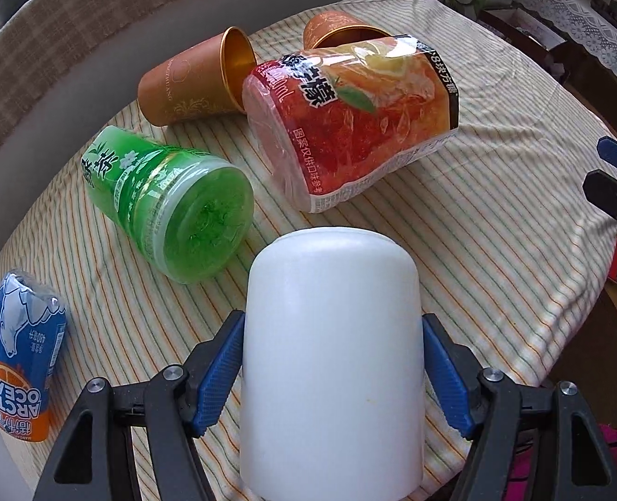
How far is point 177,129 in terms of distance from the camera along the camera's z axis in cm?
20.7

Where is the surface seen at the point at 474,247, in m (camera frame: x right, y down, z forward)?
(0.100, -0.002, 0.153)

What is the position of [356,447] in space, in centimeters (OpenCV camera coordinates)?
(1.2, 5.7, 6.8)

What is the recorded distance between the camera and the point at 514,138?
17.7cm

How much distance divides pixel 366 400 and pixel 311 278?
41mm

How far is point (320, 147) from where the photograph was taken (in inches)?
4.13

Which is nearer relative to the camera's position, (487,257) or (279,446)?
(279,446)

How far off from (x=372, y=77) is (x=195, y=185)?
0.088 metres

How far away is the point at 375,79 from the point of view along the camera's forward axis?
0.104 meters

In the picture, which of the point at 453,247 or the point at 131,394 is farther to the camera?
the point at 453,247

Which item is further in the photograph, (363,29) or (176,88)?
(176,88)

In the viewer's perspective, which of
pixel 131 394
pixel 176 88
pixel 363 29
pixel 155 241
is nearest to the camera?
pixel 131 394

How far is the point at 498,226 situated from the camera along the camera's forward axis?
0.156 meters

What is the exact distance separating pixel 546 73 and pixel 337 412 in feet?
1.371

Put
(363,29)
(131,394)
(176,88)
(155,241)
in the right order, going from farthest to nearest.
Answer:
(176,88), (363,29), (155,241), (131,394)

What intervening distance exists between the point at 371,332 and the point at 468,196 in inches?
5.28

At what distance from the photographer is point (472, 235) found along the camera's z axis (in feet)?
0.512

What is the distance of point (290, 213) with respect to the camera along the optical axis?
0.171 meters

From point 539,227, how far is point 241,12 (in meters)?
0.441

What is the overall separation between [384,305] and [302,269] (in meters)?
0.028

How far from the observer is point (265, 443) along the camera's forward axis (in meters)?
0.074

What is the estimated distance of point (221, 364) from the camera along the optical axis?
0.084 metres

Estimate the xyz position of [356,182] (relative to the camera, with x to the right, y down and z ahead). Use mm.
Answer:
(21, -31, 124)
